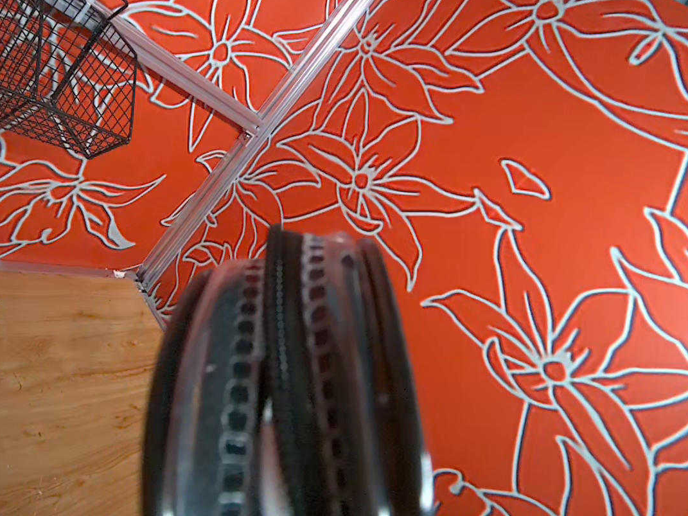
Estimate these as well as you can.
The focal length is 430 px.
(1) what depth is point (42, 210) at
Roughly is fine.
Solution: 650 millimeters
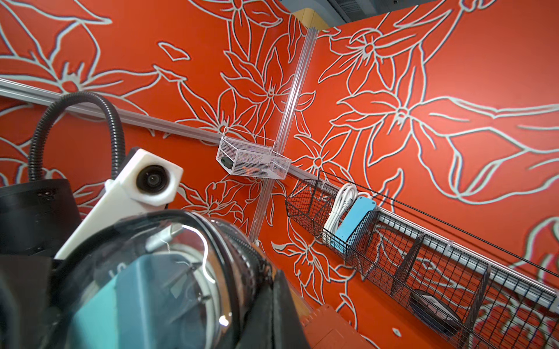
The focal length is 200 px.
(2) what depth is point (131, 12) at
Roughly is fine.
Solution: 492 millimeters
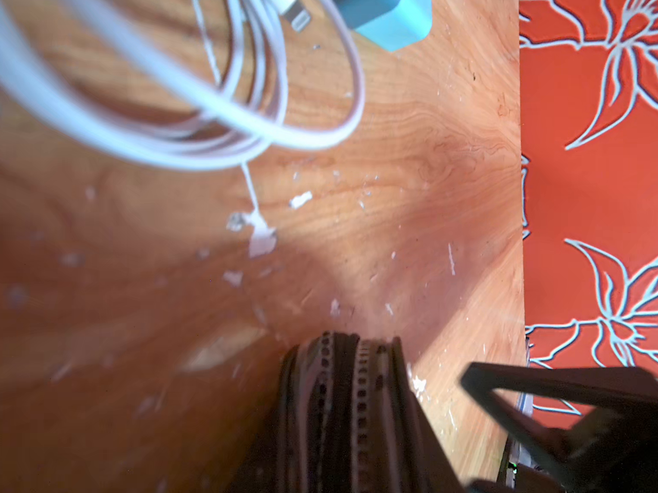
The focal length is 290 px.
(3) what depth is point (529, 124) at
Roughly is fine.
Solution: 534 millimeters
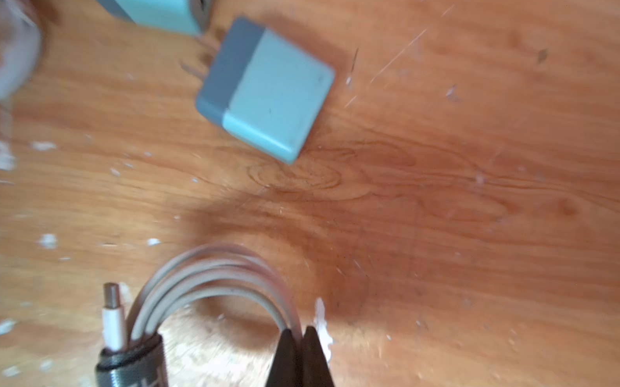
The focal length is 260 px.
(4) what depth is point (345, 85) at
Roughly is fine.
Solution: 135 millimeters
